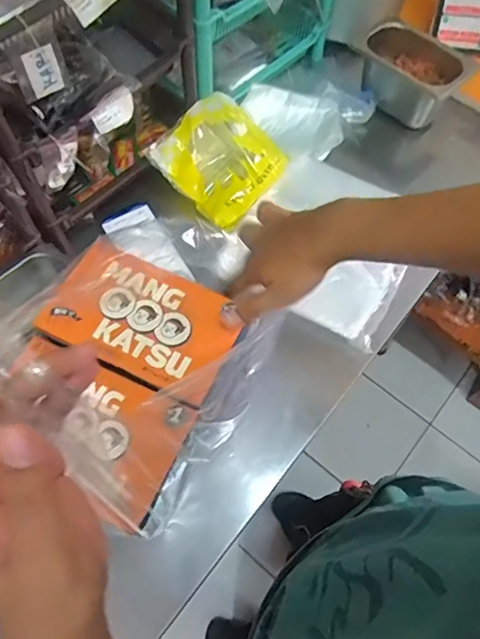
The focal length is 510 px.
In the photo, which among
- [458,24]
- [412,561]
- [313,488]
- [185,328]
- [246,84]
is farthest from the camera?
[313,488]

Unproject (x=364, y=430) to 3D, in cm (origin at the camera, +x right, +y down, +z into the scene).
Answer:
(37.1, 33.1, 153.0)

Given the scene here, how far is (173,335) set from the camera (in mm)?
472

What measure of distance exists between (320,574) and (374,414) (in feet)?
4.038

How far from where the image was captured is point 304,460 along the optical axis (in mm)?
1482

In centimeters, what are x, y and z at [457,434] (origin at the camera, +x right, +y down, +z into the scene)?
(65.6, 34.7, 154.3)

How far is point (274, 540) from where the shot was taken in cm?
138.9

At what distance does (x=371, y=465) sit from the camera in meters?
1.494

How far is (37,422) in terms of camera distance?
260 mm

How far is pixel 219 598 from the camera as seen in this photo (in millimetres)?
1341

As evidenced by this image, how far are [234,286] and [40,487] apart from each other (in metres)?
0.360

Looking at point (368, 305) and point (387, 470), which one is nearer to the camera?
point (368, 305)

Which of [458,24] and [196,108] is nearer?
[196,108]

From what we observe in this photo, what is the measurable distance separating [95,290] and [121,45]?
0.435 metres

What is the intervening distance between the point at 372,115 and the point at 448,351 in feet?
3.006

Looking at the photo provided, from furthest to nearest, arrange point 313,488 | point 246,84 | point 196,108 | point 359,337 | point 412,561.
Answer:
point 313,488
point 246,84
point 196,108
point 359,337
point 412,561

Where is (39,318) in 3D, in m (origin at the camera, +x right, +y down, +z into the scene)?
(-0.185, -0.001, 0.473)

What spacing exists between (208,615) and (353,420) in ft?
2.174

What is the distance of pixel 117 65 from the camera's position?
2.408 ft

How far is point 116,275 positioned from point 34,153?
0.204m

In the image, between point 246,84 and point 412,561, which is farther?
point 246,84

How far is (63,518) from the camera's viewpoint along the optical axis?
195mm

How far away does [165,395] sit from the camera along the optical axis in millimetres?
452
